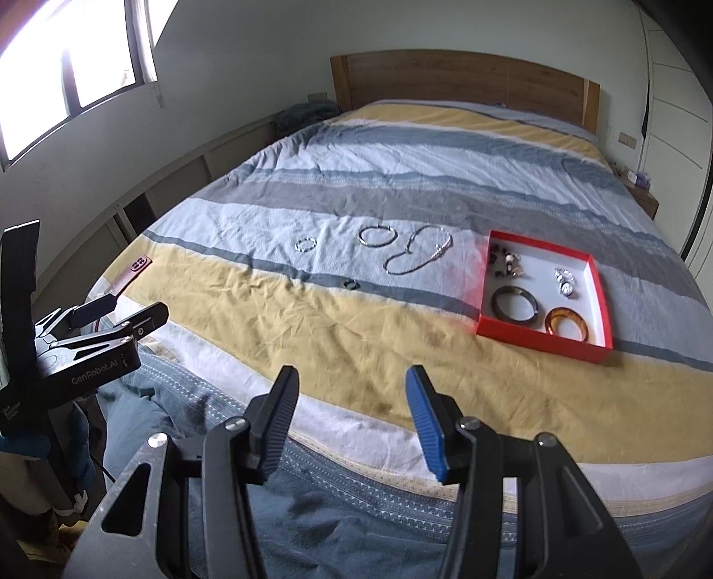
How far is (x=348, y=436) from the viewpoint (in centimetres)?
25.7

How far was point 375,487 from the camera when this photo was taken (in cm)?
21.4

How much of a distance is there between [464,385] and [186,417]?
1.081 feet

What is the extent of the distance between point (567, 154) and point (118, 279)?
180.9 cm

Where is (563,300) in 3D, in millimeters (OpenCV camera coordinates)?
(334, 1, 341)

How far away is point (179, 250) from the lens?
54.4 centimetres

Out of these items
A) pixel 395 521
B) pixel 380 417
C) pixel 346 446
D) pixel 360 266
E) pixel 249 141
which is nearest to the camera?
pixel 395 521

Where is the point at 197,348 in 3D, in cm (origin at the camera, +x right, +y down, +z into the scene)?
(-23.5, 7.4, 36.2)

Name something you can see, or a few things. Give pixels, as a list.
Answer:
- dark bangle (514, 303)
- small dark ring (351, 283)
- silver chain necklace (419, 249)
- amber bangle (567, 321)
- small silver bracelet (305, 244)
- red tray (485, 285)

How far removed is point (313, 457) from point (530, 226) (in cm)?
56.7

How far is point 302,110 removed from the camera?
5.409ft

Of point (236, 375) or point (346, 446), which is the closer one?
point (346, 446)

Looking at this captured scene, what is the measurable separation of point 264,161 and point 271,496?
1061 mm

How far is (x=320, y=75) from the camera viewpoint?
156.5 centimetres

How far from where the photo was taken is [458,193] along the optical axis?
58.2 centimetres

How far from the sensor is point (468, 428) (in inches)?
2.96

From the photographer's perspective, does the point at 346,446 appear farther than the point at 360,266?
No

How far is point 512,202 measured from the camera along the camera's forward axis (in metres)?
0.546
